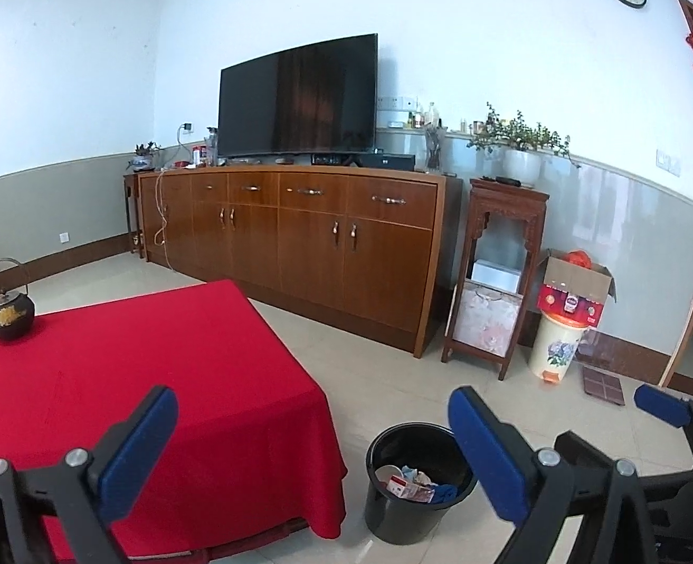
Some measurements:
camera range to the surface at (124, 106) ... 2.15 m.
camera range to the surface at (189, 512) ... 0.37 m.
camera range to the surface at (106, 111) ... 2.01 m.
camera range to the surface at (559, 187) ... 1.22 m.
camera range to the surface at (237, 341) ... 0.56 m.
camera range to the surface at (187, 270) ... 2.04 m.
